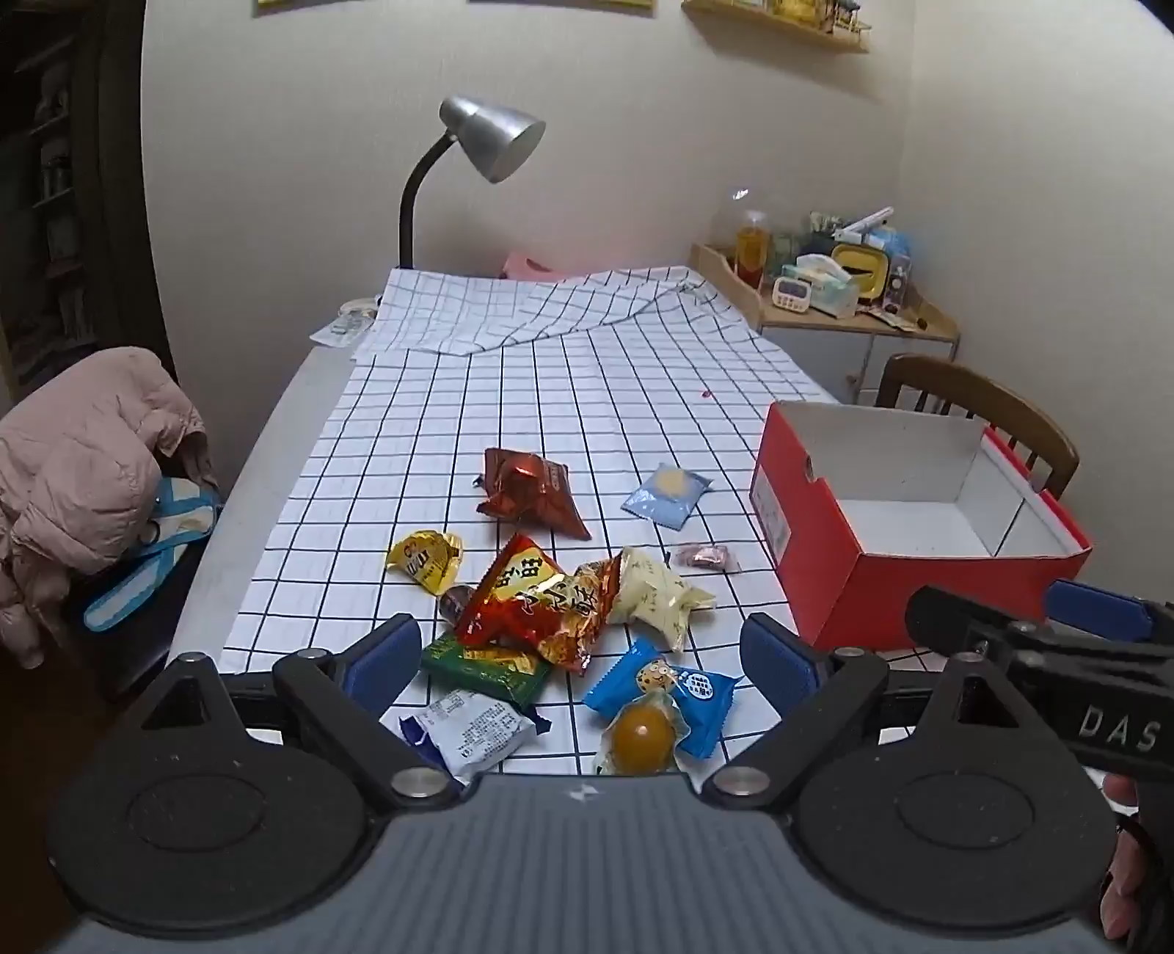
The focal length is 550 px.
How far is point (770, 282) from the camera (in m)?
1.037
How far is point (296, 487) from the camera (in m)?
0.524
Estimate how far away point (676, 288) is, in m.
0.979
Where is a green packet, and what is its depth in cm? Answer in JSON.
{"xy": [507, 674], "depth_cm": 33.4}
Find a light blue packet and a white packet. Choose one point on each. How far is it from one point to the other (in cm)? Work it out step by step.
Light blue packet: at (666, 498), depth ≈ 50.9 cm
White packet: at (475, 730), depth ≈ 31.6 cm
Difference across the image ≈ 20.3 cm
Depth difference = 50.9 − 31.6 = 19.3 cm
Total distance = √(difference across the image² + depth difference²) = √(20.3² + 19.3²) = 28.0 cm
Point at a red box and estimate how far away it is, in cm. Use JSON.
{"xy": [874, 505], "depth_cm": 52.8}
